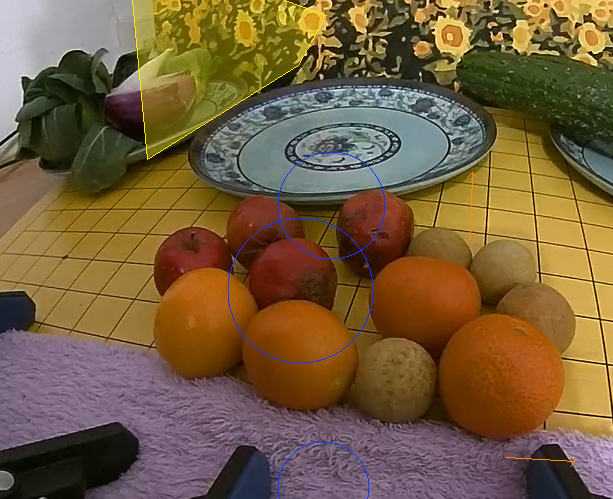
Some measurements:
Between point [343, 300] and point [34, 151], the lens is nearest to point [343, 300].
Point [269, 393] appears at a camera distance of 12.6 cm.
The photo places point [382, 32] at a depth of 33.1 cm.
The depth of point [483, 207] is 21.2 cm.
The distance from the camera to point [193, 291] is 14.2 cm.
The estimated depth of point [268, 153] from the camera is 27.4 cm.
